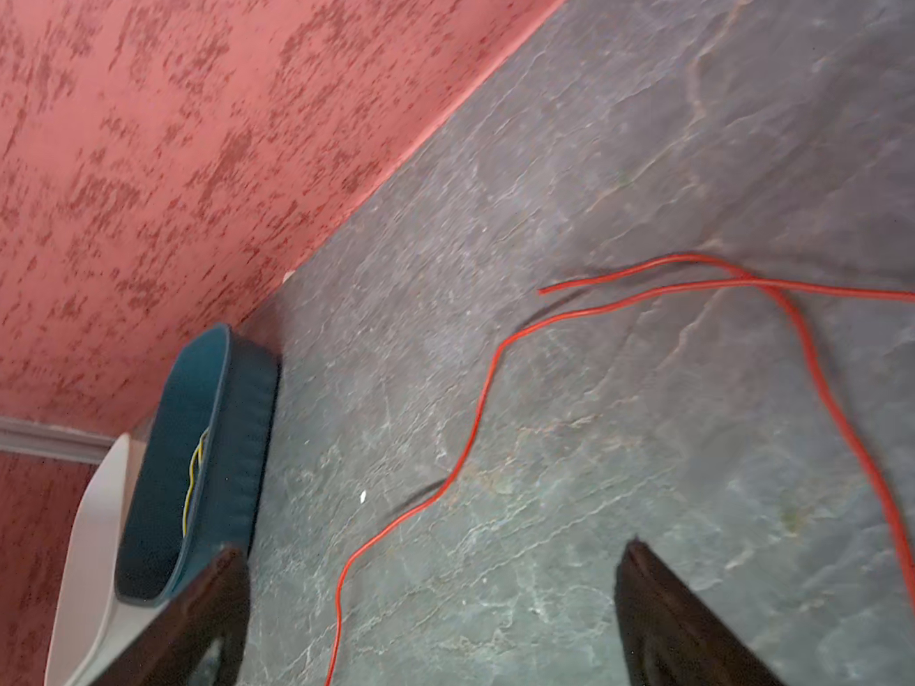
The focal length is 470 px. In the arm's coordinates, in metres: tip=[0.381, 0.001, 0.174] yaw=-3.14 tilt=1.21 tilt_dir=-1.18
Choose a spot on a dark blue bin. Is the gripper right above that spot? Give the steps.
Dark blue bin: at (221, 383)
Going straight down, the gripper lands at: (699, 600)
Gap right in the image ≈ -0.342 m
Gap up in the image ≈ 0.174 m
Image right, in the arm's axes = (cos(yaw), sin(yaw)) = (cos(-3.14), sin(-3.14)) = (-1.000, -0.002)
Image up, in the arm's axes = (-sin(yaw), cos(yaw)) = (0.002, -1.000)
Move = gap right * image right + gap up * image up = -0.342 * (-1.000, -0.002) + 0.174 * (0.002, -1.000) = (0.342, -0.173) m
Target = tip + move = (0.381, 0.001) + (0.342, -0.173) = (0.723, -0.172) m
Length of the move = sqrt(0.342^2 + (-0.173)^2) = 0.383 m
Lined up (within 0.02 m)? 0.383 >= 0.02, so no
